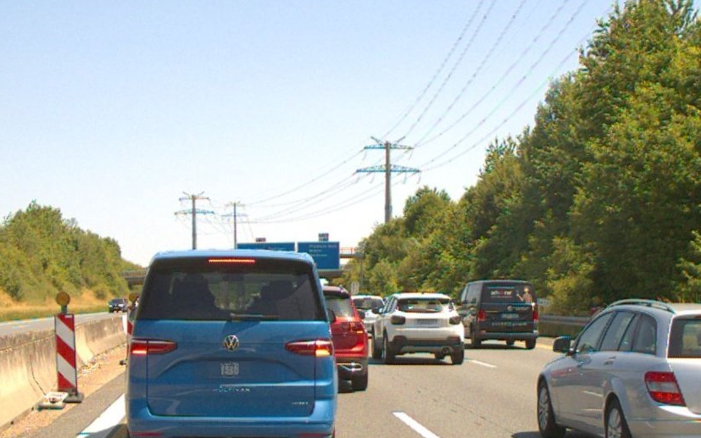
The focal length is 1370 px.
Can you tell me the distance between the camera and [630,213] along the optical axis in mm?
52157

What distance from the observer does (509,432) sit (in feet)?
49.7

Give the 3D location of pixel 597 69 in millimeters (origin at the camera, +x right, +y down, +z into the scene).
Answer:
(12520, -7229, 71146)

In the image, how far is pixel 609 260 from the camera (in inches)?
2258

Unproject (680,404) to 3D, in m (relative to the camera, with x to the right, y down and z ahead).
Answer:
(2.67, 1.44, 11.24)

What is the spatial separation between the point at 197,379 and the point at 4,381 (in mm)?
5277

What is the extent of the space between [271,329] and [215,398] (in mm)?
735

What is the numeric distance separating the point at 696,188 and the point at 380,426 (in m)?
35.6

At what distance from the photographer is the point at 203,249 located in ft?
39.2

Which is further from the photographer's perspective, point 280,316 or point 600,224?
point 600,224

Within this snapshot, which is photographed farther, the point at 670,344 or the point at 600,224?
the point at 600,224

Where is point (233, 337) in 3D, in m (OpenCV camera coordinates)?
(-0.99, 0.96, 11.51)

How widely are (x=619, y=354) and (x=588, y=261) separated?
52208 millimetres

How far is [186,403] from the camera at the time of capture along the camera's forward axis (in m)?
11.5

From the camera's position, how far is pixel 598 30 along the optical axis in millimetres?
72931

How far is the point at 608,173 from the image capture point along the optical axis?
56257 mm

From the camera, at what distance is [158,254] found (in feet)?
39.2

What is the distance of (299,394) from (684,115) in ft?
147

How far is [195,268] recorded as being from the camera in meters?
11.7

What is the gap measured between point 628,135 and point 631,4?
1810 centimetres
